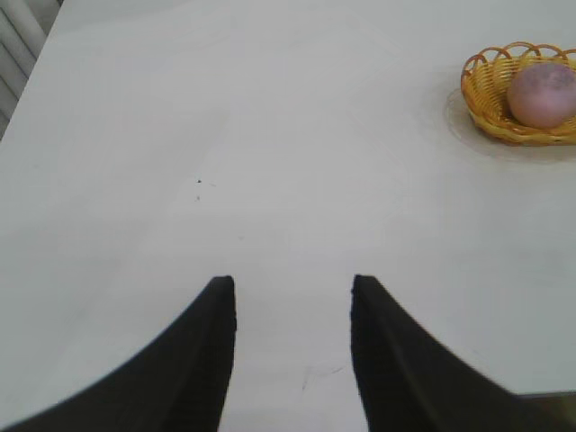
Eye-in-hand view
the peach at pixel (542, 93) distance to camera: 412 mm
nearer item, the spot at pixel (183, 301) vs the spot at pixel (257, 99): The spot at pixel (183, 301)
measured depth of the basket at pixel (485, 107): 445 mm
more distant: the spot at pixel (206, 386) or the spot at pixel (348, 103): The spot at pixel (348, 103)
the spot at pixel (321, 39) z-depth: 539 mm
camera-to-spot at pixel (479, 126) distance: 437 mm
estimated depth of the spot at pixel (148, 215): 395 mm
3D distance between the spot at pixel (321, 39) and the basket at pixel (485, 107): 203 mm
